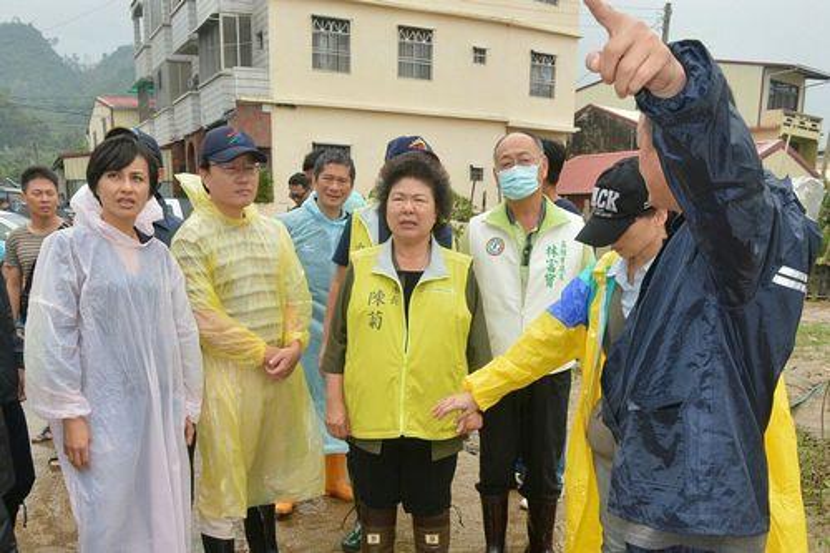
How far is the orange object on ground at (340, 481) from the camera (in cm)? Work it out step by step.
Edge pixels: (338, 453), (340, 500)
Actual size ≈ 29.2 cm
Apparent size = sqrt((340 - 338)^2 + (500 - 453)^2) = 47 px
Focal length ≈ 640 px
Depth = focal length * actual size / apparent size = 640 * 29.2 / 47 = 397.6 cm
